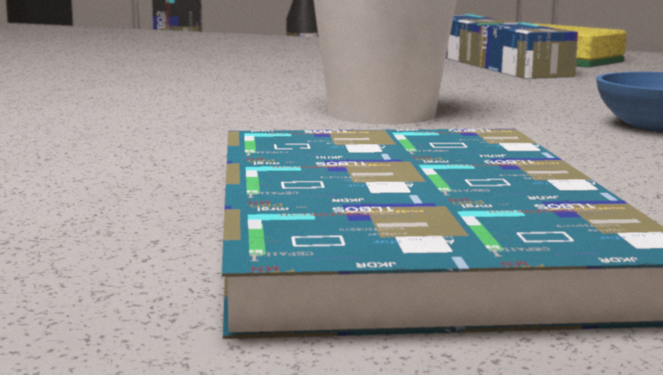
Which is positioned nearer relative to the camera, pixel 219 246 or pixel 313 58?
pixel 219 246

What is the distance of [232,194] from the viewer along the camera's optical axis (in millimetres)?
317

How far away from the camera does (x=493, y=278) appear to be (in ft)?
0.821

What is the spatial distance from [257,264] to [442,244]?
53 millimetres

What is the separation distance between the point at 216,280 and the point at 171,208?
0.279 feet

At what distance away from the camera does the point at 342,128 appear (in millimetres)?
529

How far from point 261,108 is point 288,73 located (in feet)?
0.553

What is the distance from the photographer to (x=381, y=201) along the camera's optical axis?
1.016 feet

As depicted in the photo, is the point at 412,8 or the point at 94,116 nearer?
the point at 412,8

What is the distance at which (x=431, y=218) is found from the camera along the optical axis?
0.956 ft

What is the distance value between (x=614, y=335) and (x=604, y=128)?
1.004ft

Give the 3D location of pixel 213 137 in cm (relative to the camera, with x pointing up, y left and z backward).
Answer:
(2.6, 6.1, -49.9)

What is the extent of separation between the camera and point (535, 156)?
1.244 feet

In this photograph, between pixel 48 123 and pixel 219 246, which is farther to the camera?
pixel 48 123

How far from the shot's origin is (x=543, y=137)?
511mm

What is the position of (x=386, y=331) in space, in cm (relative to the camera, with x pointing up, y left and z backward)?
(-3.7, -1.4, -24.9)

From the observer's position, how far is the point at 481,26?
0.794 meters
